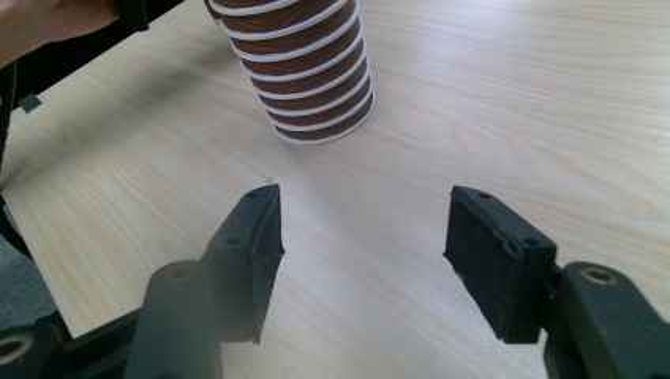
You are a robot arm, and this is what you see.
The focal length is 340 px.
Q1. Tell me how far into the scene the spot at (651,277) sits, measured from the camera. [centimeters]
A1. Around 15.1cm.

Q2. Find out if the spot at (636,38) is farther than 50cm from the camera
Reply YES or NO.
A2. NO

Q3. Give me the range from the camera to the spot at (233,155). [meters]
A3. The spot at (233,155) sits about 0.270m away.

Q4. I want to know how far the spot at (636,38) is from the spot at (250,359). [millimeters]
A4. Estimated: 328mm.

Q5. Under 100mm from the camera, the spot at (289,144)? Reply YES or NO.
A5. NO

